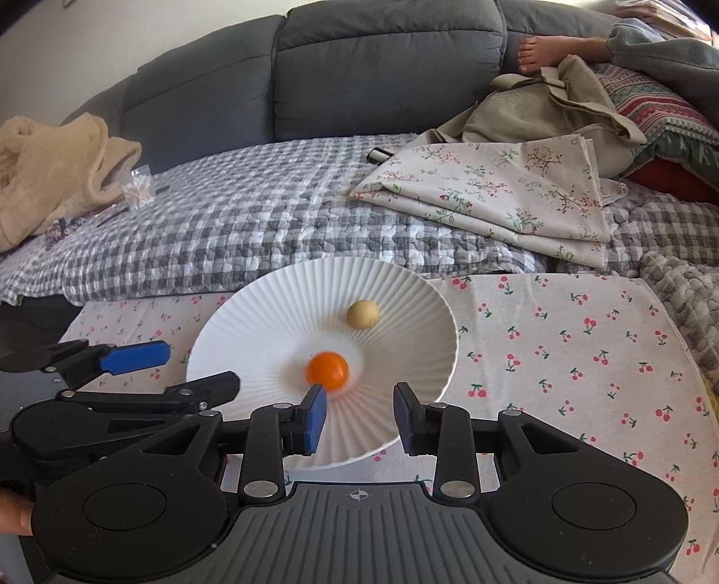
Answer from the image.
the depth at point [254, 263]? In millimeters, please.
375 millimeters.

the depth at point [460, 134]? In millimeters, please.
616 millimeters.

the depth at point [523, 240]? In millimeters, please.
324 millimeters.

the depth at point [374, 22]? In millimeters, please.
598 millimeters.

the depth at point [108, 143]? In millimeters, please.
757 millimeters.

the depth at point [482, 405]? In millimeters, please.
235 millimeters.

